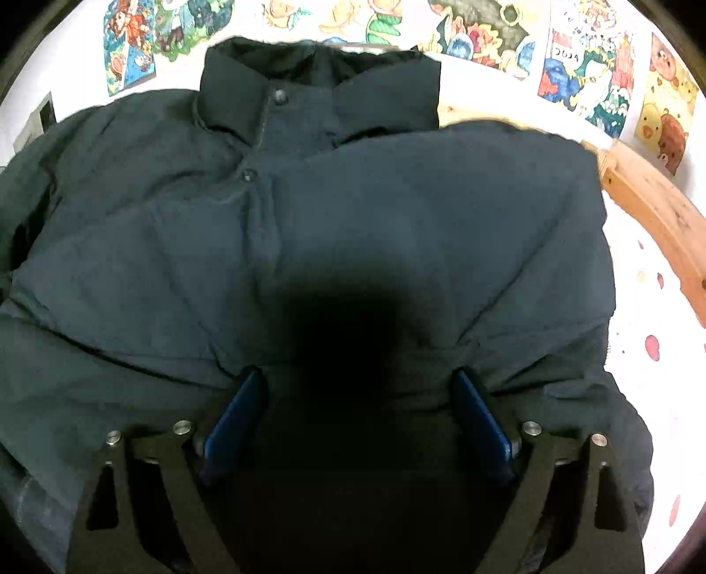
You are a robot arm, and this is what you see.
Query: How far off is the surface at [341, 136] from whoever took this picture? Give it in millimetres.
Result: roughly 190 mm
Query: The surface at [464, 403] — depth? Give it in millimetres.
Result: roughly 98 mm
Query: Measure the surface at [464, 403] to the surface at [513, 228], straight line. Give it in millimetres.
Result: roughly 82 mm
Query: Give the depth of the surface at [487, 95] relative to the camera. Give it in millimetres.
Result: roughly 362 mm
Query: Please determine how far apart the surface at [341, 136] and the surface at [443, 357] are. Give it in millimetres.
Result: roughly 179 mm
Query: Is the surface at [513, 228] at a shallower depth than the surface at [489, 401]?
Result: no
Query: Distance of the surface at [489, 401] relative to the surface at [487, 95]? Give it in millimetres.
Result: roughly 543 mm
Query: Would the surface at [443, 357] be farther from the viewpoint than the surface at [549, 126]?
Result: no
